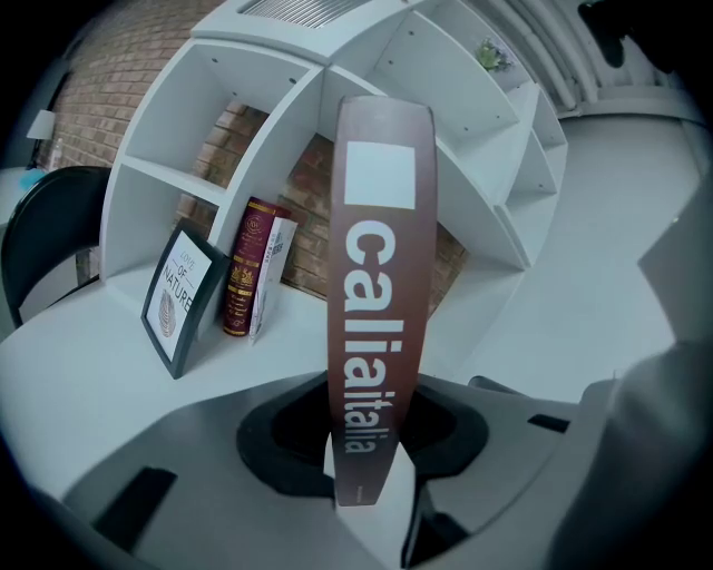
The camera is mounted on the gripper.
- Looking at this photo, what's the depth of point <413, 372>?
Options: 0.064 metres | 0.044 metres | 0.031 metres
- 0.064 metres
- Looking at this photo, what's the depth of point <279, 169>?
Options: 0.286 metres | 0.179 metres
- 0.286 metres
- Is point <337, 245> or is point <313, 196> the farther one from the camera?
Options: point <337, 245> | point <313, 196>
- point <313, 196>
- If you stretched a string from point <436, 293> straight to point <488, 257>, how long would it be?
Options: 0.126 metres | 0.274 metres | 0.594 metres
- 0.274 metres
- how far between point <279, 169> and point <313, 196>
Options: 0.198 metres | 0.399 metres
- 0.198 metres
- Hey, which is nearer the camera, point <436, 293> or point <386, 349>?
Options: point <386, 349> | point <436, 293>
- point <386, 349>
